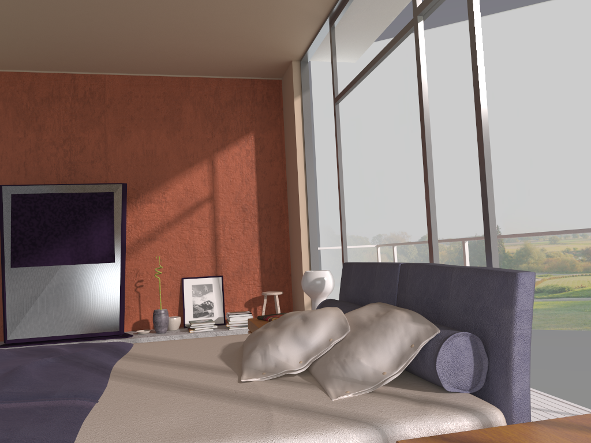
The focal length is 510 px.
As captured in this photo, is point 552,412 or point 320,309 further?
point 552,412

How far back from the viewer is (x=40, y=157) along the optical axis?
18.1 ft

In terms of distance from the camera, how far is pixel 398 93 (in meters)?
22.5

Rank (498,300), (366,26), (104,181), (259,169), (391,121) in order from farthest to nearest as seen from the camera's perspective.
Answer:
1. (391,121)
2. (259,169)
3. (104,181)
4. (366,26)
5. (498,300)

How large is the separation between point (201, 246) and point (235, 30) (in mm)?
2373

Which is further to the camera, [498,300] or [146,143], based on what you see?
[146,143]

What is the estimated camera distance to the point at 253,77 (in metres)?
6.11

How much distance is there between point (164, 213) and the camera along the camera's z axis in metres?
5.78

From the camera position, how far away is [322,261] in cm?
2378

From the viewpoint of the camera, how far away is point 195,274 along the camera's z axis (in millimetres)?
5809

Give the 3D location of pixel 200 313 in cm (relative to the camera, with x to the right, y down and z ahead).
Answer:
(-106, 103, 571)

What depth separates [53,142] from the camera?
5.57m

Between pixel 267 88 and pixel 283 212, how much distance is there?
1508mm

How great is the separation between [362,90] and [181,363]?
22248 millimetres

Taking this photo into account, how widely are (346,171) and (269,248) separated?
17.8m

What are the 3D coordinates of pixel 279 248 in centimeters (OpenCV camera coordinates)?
(-19, 32, 605)

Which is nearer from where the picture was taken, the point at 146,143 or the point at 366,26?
the point at 366,26

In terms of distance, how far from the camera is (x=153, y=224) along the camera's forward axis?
18.8ft

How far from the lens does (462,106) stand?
2122 centimetres

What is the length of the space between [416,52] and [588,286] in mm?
19227

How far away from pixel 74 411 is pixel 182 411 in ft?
1.08

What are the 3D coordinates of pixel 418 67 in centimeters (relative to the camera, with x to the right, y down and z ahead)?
(72, -90, 299)

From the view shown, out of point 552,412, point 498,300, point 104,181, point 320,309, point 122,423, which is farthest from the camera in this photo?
point 104,181
